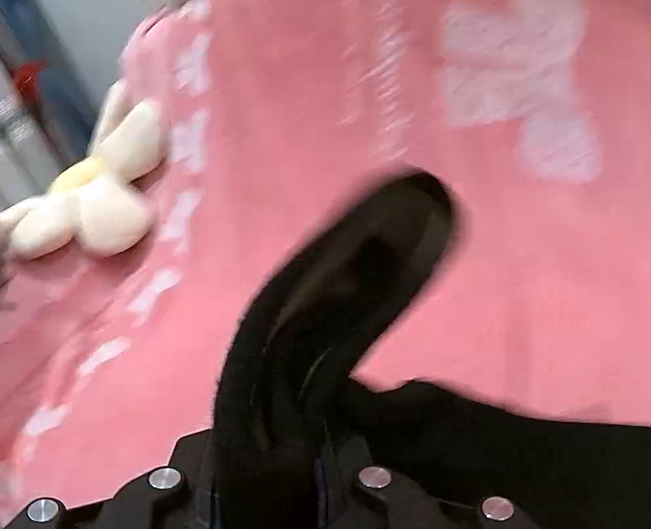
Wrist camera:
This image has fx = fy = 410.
From the lens, point column 27, row 9 is about 80.8 cm away.
From the lens, point column 228, row 63 is about 62.0 cm away.
From the lens, point column 503, row 83 is about 46.0 cm away.
From the lens, point column 210, row 325 is about 52.9 cm away.
From the lens, point column 74, row 175 is about 76.3 cm away.
From the lens, point column 553, row 236 is about 41.9 cm away.
The distance from the camera to point column 442, row 109 is 49.8 cm.
